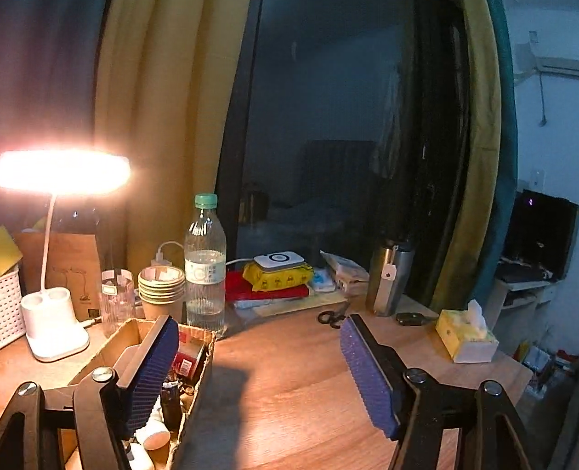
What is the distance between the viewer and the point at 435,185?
1.070 m

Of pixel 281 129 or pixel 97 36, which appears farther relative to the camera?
pixel 281 129

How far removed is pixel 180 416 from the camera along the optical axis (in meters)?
0.238

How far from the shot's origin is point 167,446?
8.48 inches

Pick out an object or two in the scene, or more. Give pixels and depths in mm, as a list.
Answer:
- scissors (332, 315): 552 mm
- wooden desk (309, 401): 326 mm

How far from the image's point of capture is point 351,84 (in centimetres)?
84.0

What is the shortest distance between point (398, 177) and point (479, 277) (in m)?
0.534

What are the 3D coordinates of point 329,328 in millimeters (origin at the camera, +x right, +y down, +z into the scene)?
(78, 174, 513)

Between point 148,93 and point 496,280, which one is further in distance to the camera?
point 496,280

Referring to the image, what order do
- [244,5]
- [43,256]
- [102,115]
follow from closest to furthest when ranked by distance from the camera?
[43,256] → [102,115] → [244,5]

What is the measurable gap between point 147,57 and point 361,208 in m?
0.830

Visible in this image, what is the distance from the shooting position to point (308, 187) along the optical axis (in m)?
0.821

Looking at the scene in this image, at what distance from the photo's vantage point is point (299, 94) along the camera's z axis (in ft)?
2.371

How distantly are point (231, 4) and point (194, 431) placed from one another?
699 millimetres

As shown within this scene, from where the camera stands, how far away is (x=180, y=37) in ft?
1.380

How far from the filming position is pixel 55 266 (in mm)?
347

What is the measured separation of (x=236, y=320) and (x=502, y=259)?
104.9 centimetres

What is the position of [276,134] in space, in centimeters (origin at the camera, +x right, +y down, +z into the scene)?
(-2.9, -26.3, 71.1)
